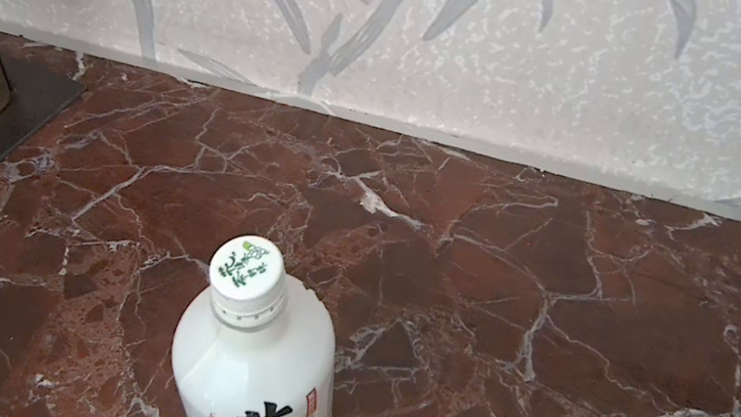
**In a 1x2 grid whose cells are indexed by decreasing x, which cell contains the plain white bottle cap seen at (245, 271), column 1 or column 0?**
Column 1.

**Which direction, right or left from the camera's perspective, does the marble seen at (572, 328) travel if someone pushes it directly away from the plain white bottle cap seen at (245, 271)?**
Right.

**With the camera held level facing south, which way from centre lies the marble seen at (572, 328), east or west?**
West.

